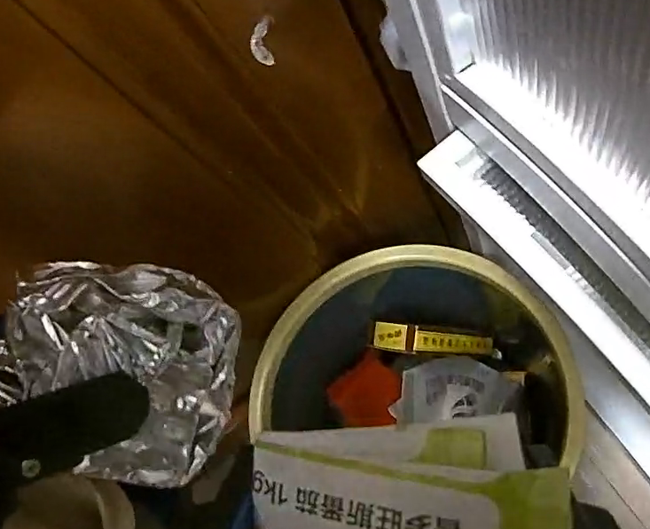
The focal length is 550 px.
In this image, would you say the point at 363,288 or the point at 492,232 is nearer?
the point at 492,232

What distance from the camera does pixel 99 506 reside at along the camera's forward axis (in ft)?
1.226

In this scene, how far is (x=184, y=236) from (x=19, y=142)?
12.0 centimetres

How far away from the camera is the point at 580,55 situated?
0.128m

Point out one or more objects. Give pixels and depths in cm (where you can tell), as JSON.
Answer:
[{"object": "yellow carton", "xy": [432, 340], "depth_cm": 47.7}, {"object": "grey sachet", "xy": [454, 393], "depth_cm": 48.6}, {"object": "round bin", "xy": [556, 344]}, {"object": "red-orange scrap", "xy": [361, 393], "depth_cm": 48.9}]

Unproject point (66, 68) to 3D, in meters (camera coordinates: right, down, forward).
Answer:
(-0.099, -0.075, 0.181)

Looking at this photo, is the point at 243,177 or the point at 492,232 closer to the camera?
the point at 492,232

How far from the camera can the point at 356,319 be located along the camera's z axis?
0.460m

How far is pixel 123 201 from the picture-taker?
251 mm

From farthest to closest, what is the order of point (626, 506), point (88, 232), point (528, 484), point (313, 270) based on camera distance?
point (626, 506)
point (313, 270)
point (88, 232)
point (528, 484)

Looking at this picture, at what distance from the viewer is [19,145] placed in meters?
0.192

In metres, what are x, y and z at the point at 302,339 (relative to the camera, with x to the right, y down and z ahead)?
(-0.018, 0.058, 0.424)

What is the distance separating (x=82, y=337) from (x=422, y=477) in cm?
9.4

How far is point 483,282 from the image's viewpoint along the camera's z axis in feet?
1.254

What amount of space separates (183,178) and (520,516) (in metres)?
0.228

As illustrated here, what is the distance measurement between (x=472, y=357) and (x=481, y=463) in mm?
422

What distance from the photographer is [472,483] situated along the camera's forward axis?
3.18 inches

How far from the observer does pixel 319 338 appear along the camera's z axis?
1.448 ft
